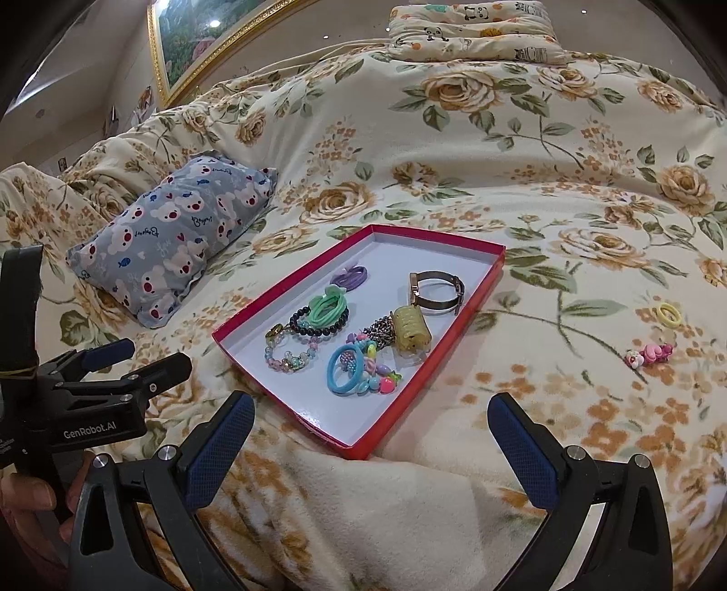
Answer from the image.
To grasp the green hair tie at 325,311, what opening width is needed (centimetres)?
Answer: 5.2cm
